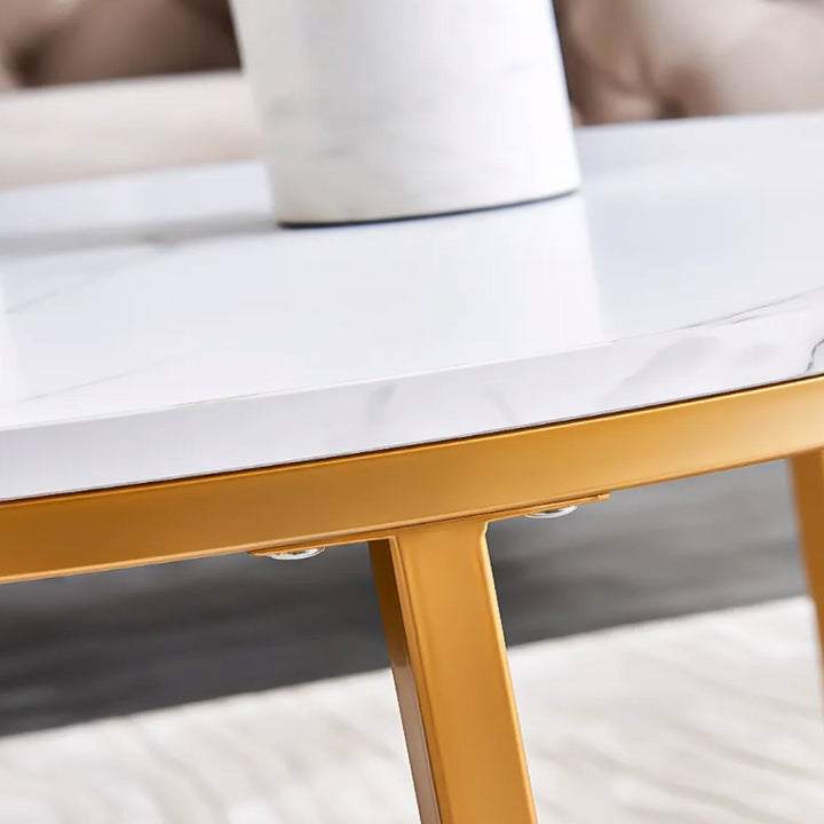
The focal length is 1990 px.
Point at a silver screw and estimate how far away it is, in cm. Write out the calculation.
Location: (296, 554)
Edges: (264, 556), (325, 547)
Span in pixels = √((325 − 264)² + (556 − 547)²) = 62 px
Physical span ≈ 1.2 cm
Depth = focal length × physical span / span in pixels = 1990 × 1.2 / 62 = 38.5 cm
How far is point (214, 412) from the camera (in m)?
0.358
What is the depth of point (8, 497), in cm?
36.0
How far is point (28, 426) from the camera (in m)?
0.355
